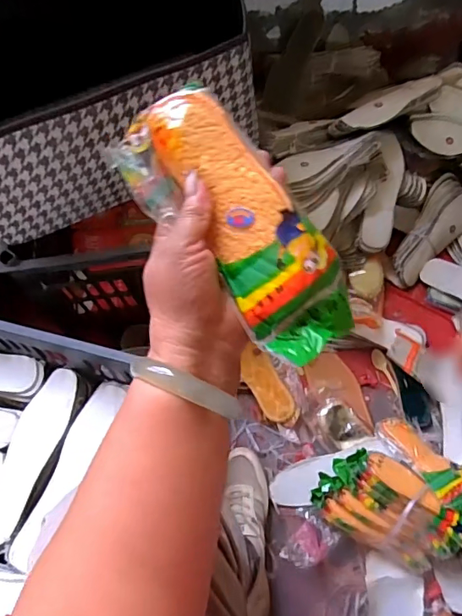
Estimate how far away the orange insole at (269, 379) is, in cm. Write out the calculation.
Opposite edges: (245, 347), (290, 423)
Physical span ≈ 14.9 cm
Apparent span = √((290 - 245)² + (423 - 347)²) = 88 px
Focal length ≈ 480 px
Distance = focal length × physical span / apparent span = 480 × 14.9 / 88 = 81.3 cm
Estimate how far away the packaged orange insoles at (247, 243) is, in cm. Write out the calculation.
Opposite edges: (145, 109), (332, 342)
Physical span ≈ 19.6 cm
Apparent span = √((332 - 145)² + (342 - 109)²) = 299 px
Distance = focal length × physical span / apparent span = 480 × 19.6 / 299 = 31.5 cm
